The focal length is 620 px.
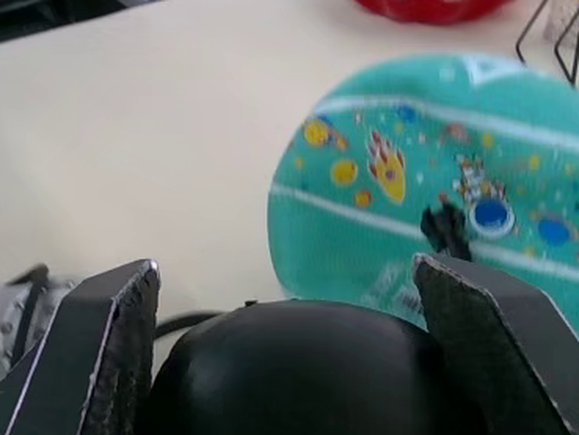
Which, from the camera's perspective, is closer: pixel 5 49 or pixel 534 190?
pixel 534 190

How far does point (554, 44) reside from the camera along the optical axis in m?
0.651

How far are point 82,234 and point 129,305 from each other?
37.0 cm

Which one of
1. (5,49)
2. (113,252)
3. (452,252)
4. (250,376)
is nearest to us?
(250,376)

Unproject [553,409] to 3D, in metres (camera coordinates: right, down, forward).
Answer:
(0.026, 0.019, 0.063)

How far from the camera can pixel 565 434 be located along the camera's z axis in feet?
0.201

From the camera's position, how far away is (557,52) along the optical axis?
632mm

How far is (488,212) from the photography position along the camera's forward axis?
0.936 feet

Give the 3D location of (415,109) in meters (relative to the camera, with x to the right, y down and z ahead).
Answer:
(0.057, -0.050, 0.294)

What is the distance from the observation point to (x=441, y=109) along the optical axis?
0.288m

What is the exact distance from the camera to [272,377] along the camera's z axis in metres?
0.075

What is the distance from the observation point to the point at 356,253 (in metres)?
0.306

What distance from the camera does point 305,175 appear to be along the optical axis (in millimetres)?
315

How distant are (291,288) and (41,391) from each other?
0.821 feet

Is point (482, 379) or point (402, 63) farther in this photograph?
point (402, 63)

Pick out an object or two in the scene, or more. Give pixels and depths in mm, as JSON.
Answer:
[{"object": "black handle", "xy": [446, 231], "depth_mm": 280}]

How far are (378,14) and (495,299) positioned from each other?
697mm

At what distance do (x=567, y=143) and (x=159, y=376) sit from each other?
234 mm
